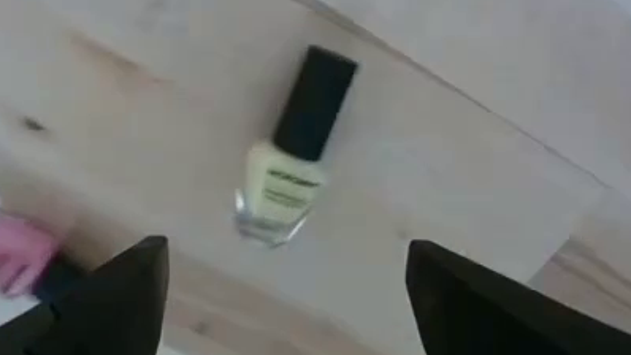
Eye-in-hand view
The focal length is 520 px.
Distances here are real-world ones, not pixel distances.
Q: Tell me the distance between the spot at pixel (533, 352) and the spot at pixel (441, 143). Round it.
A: 4 in
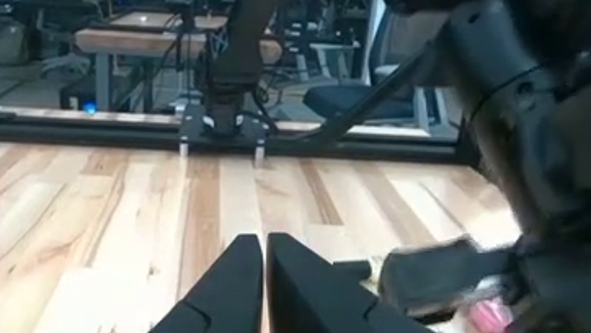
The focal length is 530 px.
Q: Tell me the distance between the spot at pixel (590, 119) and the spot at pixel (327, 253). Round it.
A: 14 in
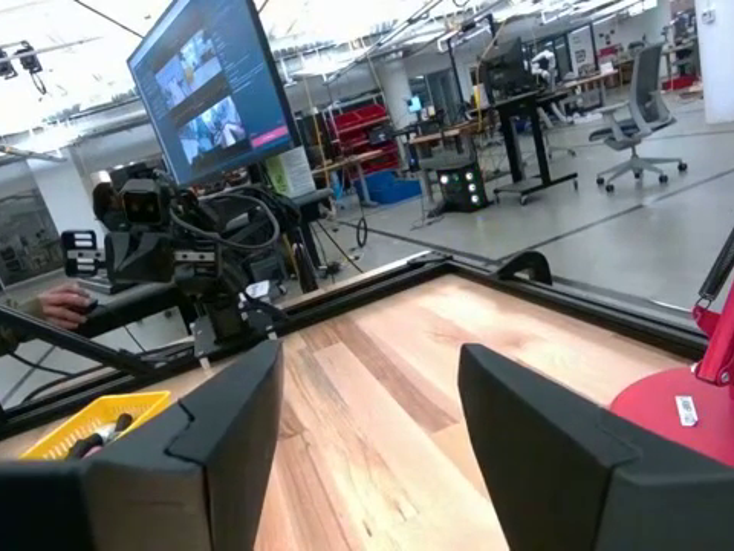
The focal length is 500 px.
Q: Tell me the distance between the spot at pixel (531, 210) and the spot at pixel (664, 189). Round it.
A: 41 in
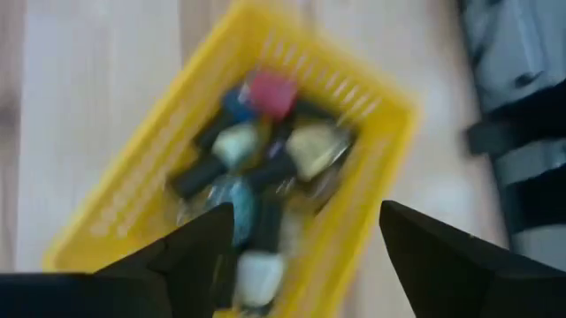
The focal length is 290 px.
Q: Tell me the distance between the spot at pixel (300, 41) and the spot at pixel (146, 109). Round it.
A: 4 in
